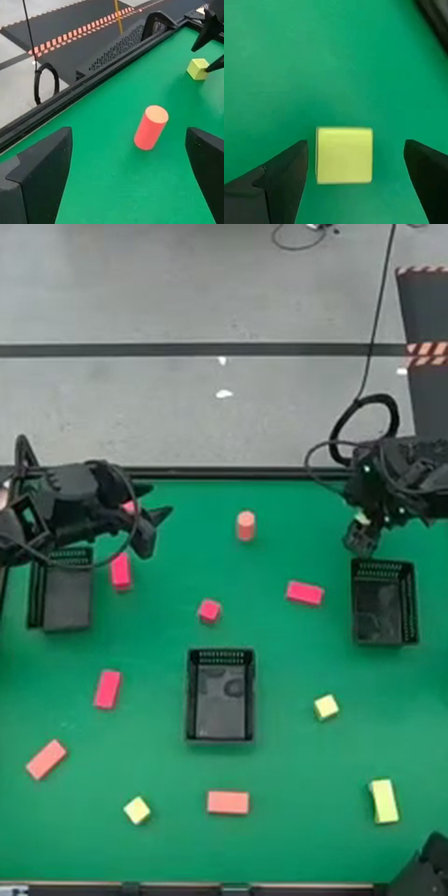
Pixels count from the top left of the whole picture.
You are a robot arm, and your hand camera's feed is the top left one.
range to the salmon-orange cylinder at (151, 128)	28 cm
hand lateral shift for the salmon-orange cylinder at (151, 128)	right: 4 cm
